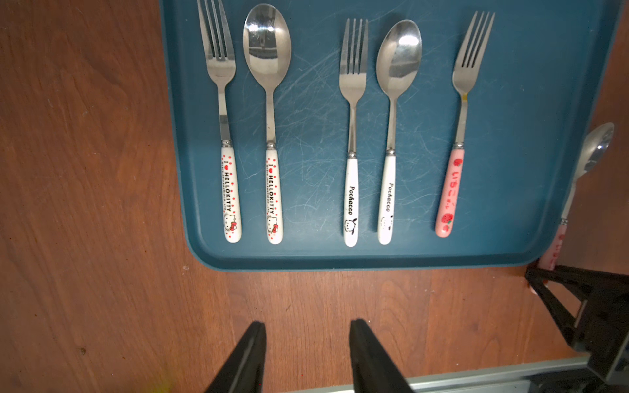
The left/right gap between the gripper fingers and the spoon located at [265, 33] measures 3.4 cm to the left.
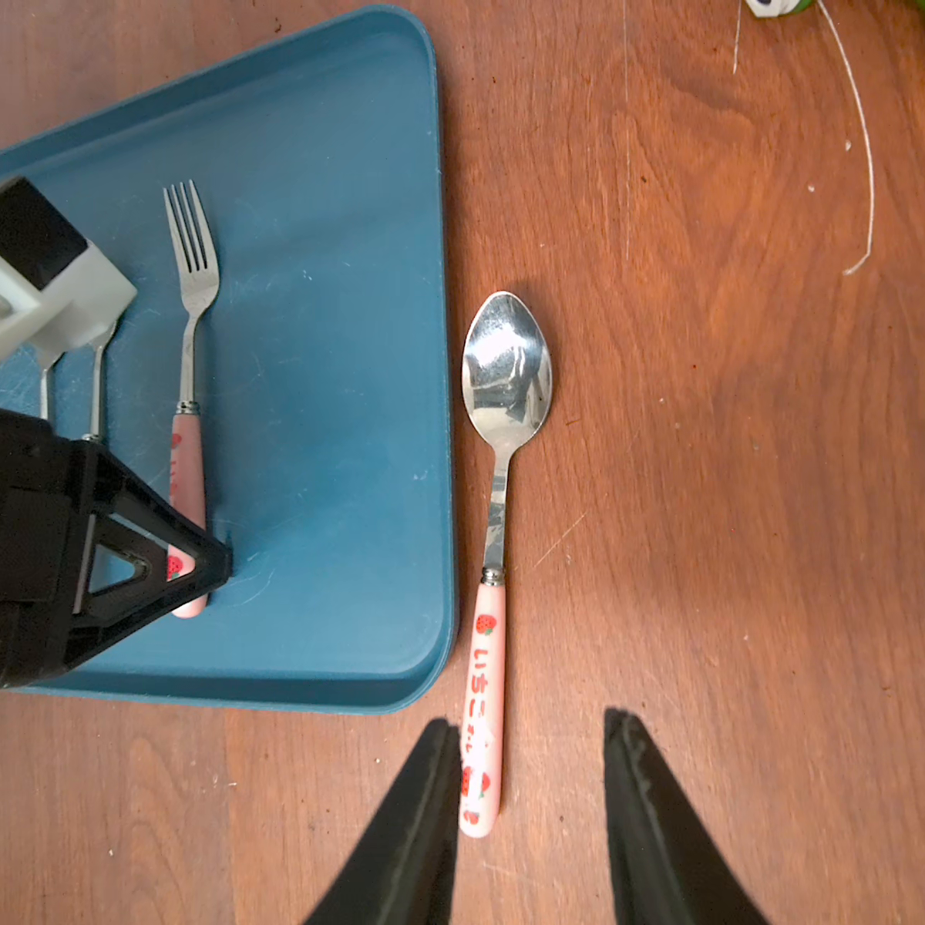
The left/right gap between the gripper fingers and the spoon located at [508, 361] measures 1.2 cm to the left.
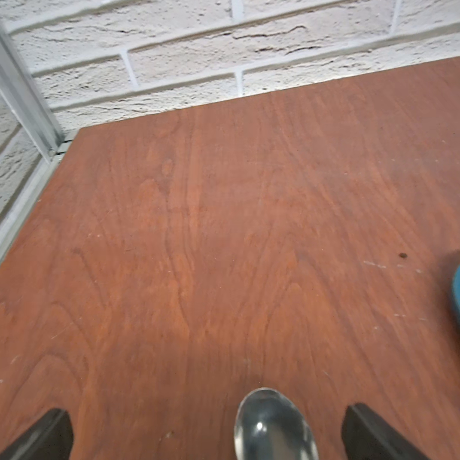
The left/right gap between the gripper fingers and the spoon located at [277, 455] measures 2.7 cm to the right.
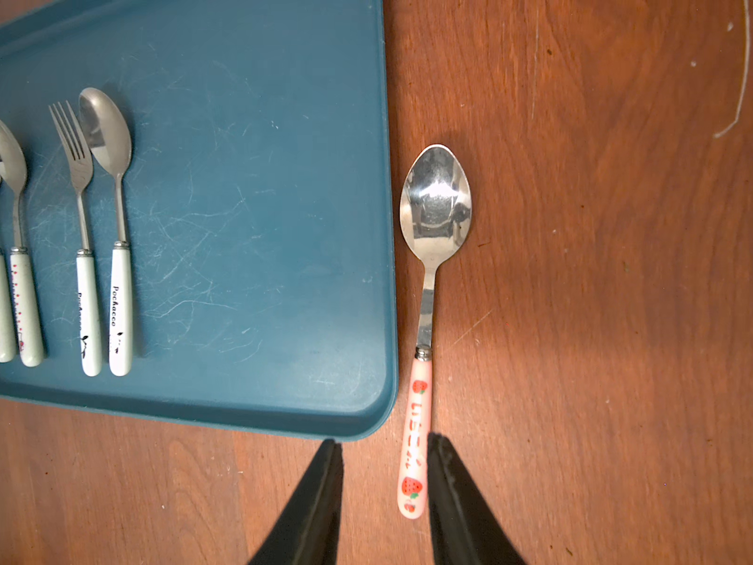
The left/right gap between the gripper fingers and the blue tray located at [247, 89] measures 8.4 cm to the left.
